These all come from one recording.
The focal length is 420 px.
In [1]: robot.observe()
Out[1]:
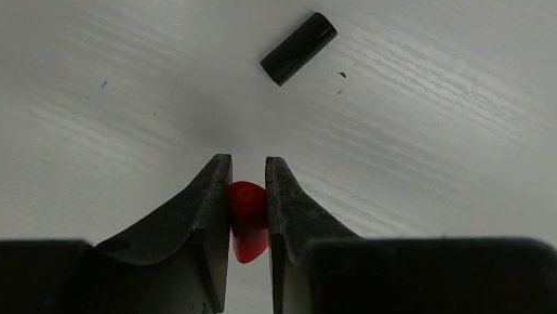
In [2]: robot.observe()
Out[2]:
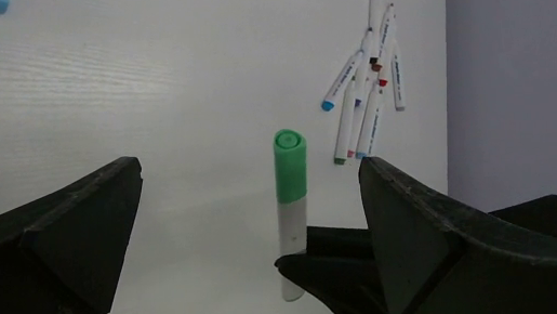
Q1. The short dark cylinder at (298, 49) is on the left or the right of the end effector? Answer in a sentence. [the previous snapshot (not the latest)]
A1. Relative to the gripper, the short dark cylinder at (298, 49) is on the right.

